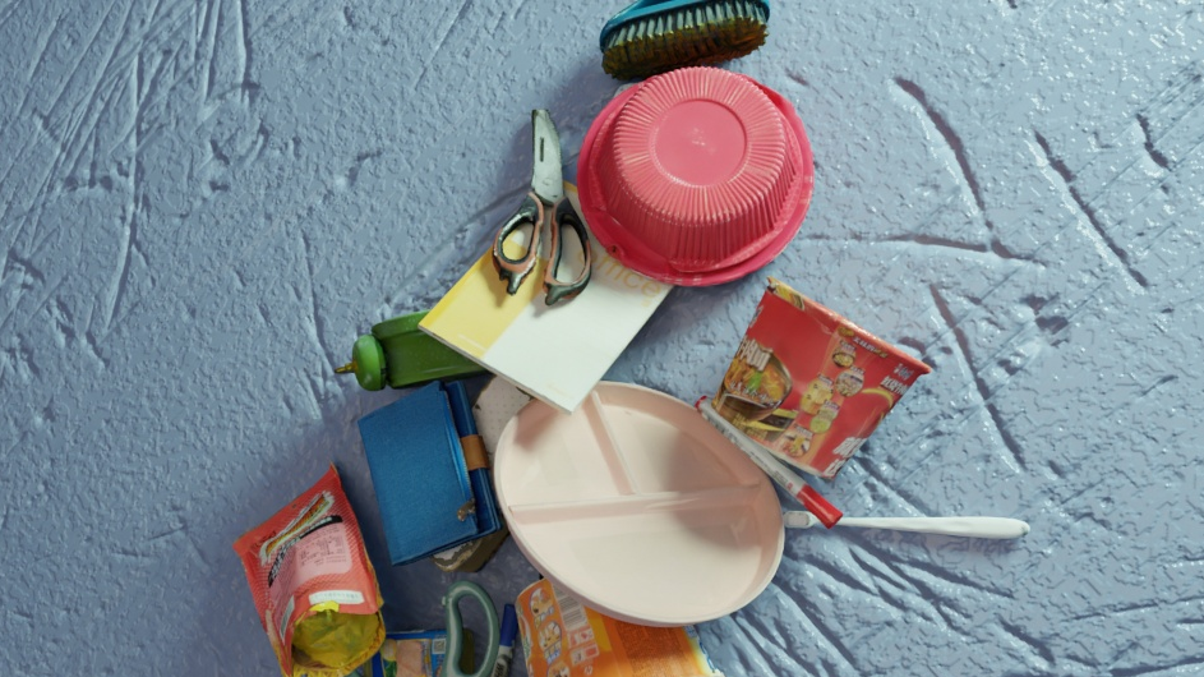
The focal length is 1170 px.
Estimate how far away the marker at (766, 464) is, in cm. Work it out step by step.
Edges: (699, 399), (837, 523)
Actual size across the view ≈ 14.7 cm
Size in pixels = √((837 - 699)² + (523 - 399)²) = 186 px
Distance = focal length · actual size / size in pixels = 1170 · 14.7 / 186 = 92.5 cm
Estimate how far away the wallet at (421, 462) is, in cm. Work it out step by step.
Edges: (410, 392), (449, 550)
Actual size across the view ≈ 13.4 cm
Size in pixels = √((449 - 410)² + (550 - 392)²) = 163 px
Distance = focal length · actual size / size in pixels = 1170 · 13.4 / 163 = 96.2 cm
